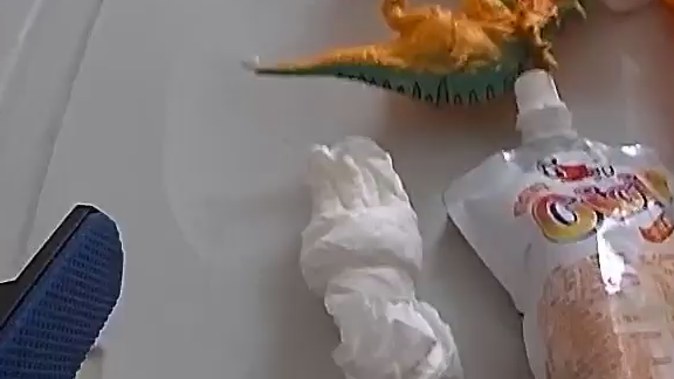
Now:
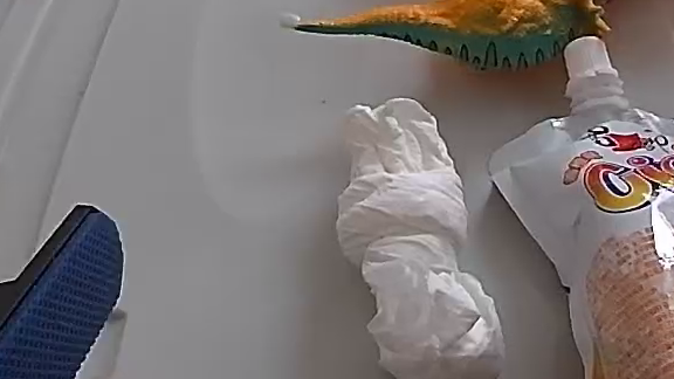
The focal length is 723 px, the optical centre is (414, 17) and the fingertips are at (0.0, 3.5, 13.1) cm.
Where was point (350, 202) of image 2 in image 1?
[312, 239]
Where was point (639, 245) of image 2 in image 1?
[585, 271]
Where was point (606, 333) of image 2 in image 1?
[557, 356]
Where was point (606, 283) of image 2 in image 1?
[556, 308]
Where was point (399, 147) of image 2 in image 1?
[357, 185]
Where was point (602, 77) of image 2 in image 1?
[550, 110]
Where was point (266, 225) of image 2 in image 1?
[234, 262]
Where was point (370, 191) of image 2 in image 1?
[330, 227]
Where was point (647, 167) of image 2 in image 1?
[593, 197]
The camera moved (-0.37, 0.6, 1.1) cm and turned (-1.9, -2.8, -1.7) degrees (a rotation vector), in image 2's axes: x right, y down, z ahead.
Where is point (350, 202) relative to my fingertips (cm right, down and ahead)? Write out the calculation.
Match in image 1: (312, 239)
Lens distortion: small
With the camera's turn undone = (312, 239) rotated by (1.9, 2.8, 1.7) degrees = (343, 209)
Disparity in x = 343 - 350 = -7 px, too small to triangulate
Depth by eye ≈ 19.9 cm
Right of the camera = (x - centre x) · depth / focal length = (350 - 414) · 19.9 / 723 = -1.8 cm
Down from the camera = (y - centre y) · depth / focal length = (202 - 17) · 19.9 / 723 = 5.1 cm
From the fingertips = (right, down, depth) - fingertips = (-1.8, 5.1, 19.9) - (0.0, 3.5, 13.1) = (-1.8, 1.6, 6.8) cm
Would closing now pinch that exact spot? no
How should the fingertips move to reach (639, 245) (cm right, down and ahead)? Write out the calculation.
Match in image 1: (585, 271)
Lens distortion: too large to triangulate
Depth by eye ≈ 16.4 cm
Right of the camera ≈ 5.5 cm
Down from the camera ≈ 5.6 cm
From the fingertips = (right, down, depth) - fingertips = (5.5, 5.6, 16.4) - (0.0, 3.5, 13.1) = (5.5, 2.1, 3.3) cm
Would closing now pinch that exact spot? no
